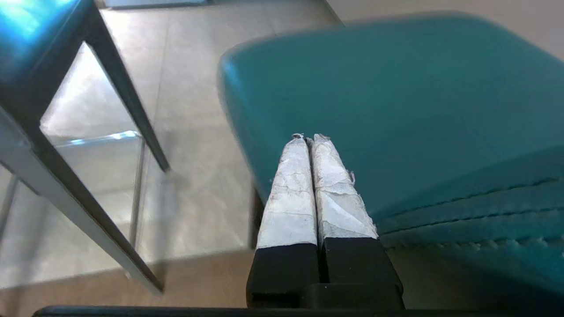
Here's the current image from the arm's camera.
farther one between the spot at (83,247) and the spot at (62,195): The spot at (83,247).
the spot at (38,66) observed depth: 382 millimetres.
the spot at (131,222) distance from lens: 876 millimetres.
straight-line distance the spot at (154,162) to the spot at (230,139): 290 millimetres.
